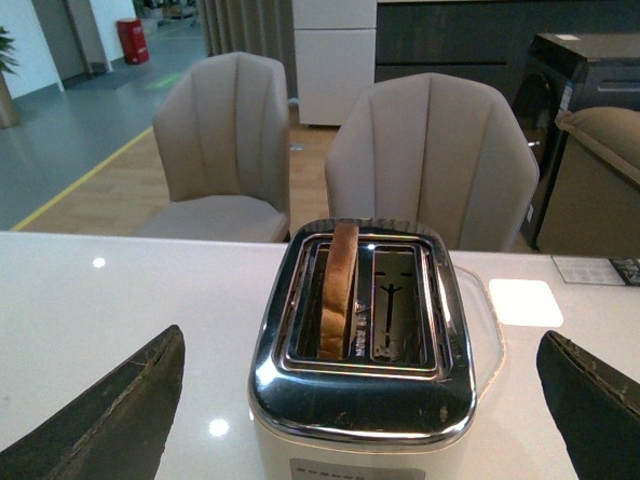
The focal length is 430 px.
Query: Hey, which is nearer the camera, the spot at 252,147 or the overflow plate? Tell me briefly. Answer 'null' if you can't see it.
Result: null
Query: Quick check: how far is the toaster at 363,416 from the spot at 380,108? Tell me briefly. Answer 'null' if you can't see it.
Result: That's roughly 35.7 inches.
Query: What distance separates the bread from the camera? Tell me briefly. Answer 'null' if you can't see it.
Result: Looks like 12.5 inches.
